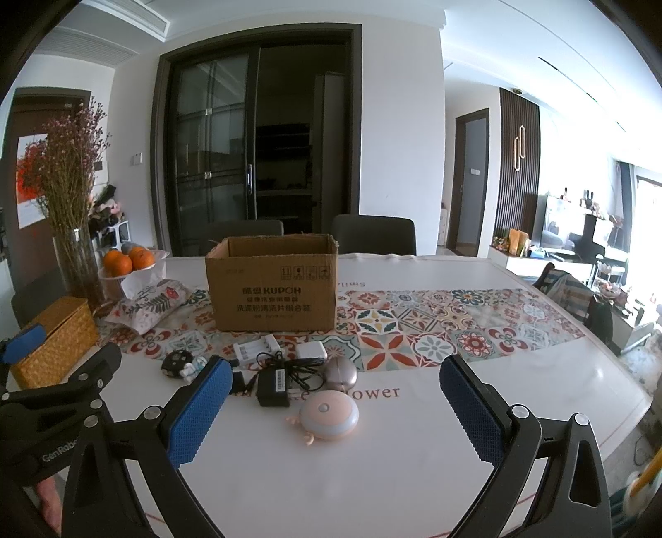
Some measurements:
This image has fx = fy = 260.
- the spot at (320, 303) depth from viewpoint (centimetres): 44
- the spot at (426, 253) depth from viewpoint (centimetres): 180
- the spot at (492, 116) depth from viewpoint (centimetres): 208
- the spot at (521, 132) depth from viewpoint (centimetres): 191
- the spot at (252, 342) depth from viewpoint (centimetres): 43
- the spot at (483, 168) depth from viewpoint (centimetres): 291
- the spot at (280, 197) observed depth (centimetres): 331
